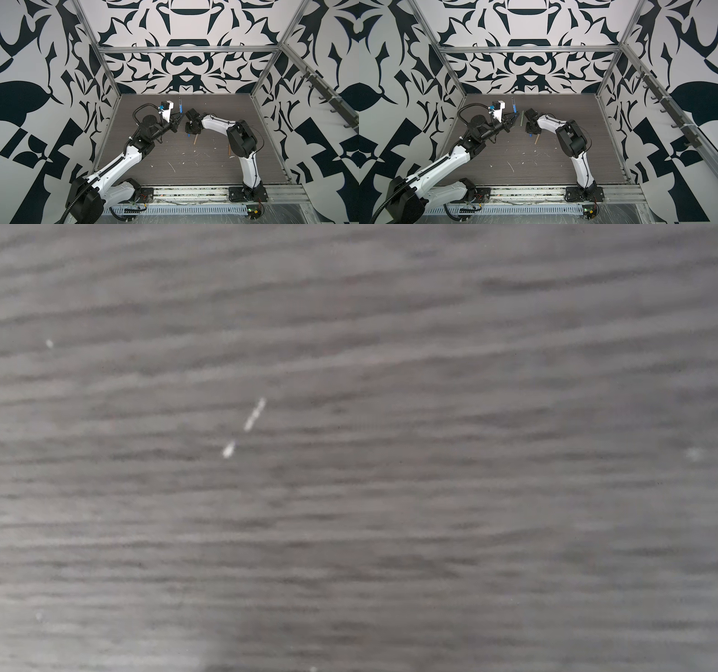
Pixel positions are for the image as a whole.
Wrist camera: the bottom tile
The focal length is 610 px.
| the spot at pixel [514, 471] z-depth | 83 mm |
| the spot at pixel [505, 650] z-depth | 86 mm |
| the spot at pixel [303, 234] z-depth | 79 mm |
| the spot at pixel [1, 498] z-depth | 82 mm |
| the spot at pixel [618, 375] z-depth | 82 mm |
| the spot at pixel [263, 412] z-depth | 82 mm |
